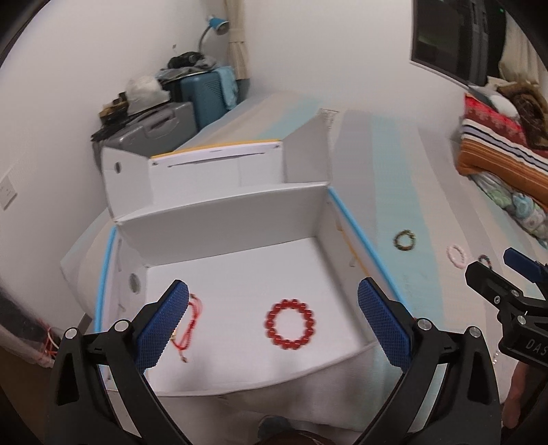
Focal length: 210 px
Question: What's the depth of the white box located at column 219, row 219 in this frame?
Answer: 30.8 cm

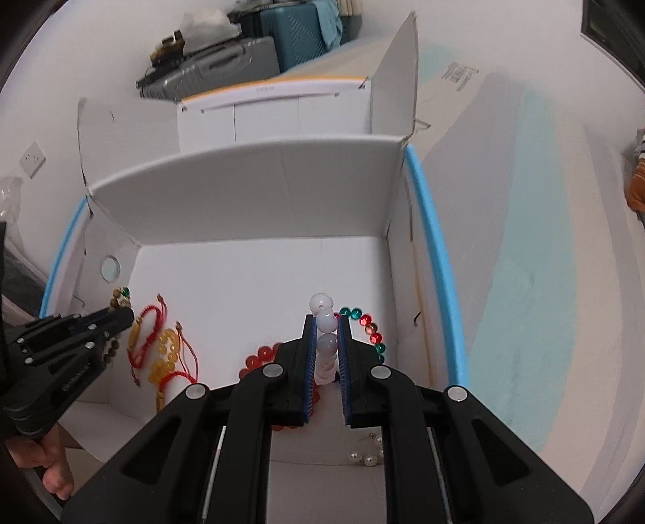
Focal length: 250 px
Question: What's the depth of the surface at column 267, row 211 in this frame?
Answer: 22.8 cm

